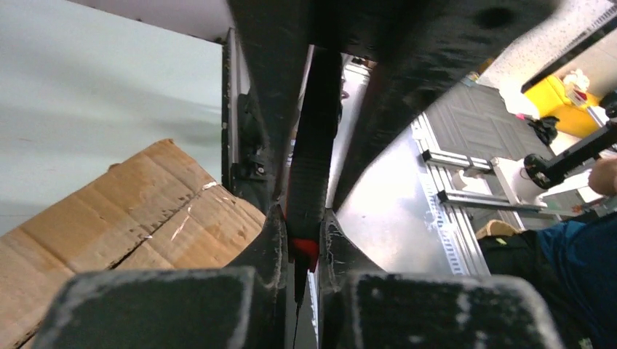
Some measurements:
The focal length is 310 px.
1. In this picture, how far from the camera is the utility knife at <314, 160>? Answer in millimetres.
Maybe 122mm.
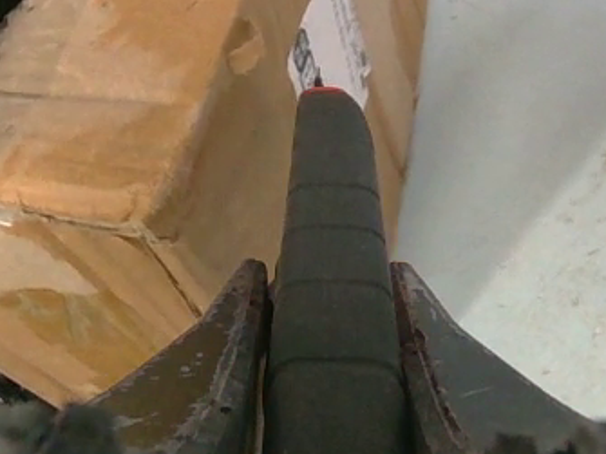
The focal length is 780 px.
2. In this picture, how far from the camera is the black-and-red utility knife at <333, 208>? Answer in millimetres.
Maybe 133mm.
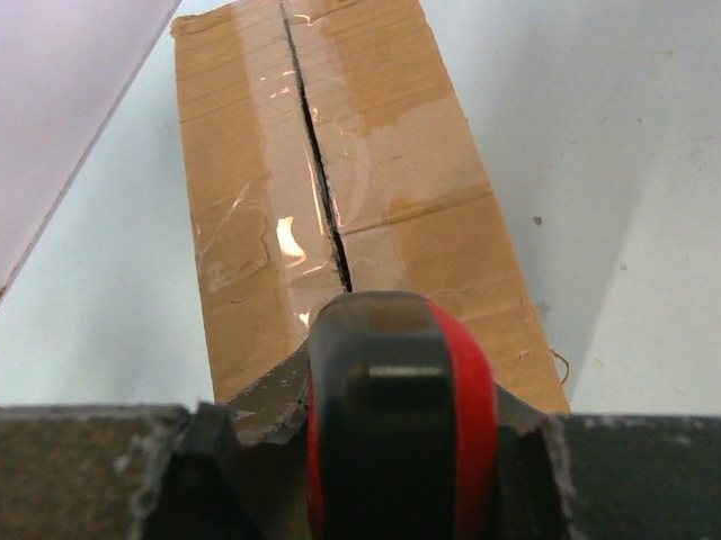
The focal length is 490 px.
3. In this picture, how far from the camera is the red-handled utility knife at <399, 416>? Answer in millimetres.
Maybe 60mm.
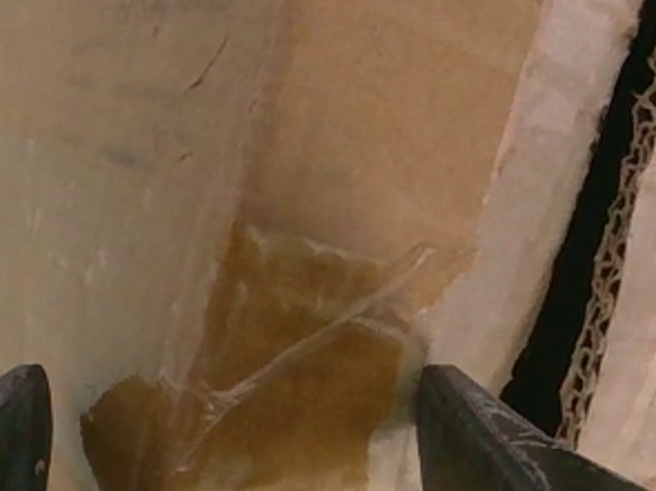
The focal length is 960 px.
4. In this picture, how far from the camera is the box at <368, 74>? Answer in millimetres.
Maybe 121mm.
